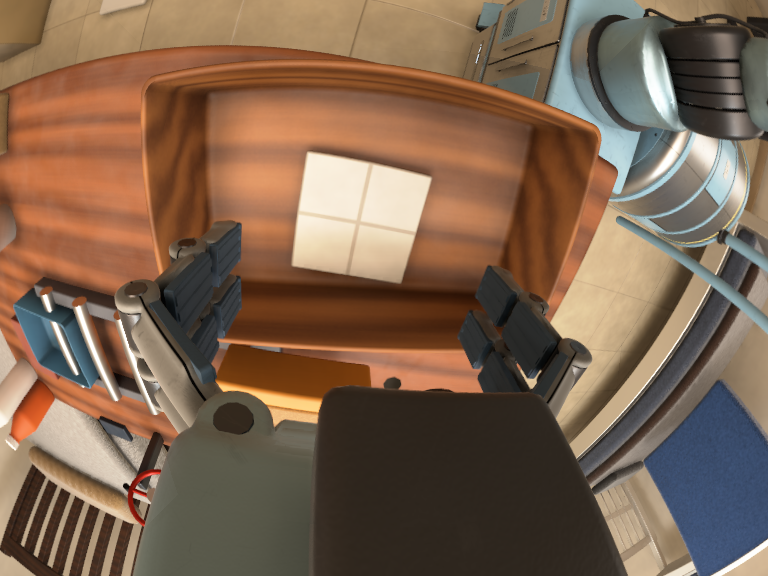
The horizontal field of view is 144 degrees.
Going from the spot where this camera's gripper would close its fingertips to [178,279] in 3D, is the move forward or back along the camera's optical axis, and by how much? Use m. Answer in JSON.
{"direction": "back", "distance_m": 0.070}

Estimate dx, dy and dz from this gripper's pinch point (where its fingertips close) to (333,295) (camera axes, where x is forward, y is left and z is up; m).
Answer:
(0.113, 0.033, -0.008)

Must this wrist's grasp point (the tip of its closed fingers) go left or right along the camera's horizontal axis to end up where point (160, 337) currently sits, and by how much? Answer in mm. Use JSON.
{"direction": "left", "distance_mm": 43}

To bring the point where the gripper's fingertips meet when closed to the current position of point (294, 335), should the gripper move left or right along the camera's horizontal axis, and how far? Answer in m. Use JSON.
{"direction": "left", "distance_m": 0.053}

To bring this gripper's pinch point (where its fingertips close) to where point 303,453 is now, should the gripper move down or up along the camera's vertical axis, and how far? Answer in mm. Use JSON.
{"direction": "down", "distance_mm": 28}

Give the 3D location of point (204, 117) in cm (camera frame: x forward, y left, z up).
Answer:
(18.5, 14.1, 13.4)

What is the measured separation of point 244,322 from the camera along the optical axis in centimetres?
21.4

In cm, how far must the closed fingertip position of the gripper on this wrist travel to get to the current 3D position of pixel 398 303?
11.7

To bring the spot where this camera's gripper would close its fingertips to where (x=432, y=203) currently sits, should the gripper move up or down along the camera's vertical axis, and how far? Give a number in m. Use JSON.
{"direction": "up", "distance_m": 0.070}

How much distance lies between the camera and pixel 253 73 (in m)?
0.127

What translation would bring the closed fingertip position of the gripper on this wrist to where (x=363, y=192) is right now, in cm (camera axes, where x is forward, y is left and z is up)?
(8.0, 0.5, 7.3)

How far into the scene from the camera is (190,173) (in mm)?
184

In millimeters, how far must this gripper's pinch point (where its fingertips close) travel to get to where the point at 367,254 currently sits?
111

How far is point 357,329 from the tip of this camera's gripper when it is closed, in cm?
8.3

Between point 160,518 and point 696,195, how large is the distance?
0.802 metres

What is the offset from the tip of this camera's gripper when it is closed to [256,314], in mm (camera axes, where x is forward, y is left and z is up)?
(75, 89, -22)

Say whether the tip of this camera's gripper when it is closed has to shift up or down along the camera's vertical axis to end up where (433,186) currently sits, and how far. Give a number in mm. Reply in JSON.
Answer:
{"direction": "up", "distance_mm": 82}

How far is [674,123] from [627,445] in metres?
2.036

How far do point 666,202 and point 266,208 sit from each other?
2.379ft

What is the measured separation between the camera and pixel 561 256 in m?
0.190
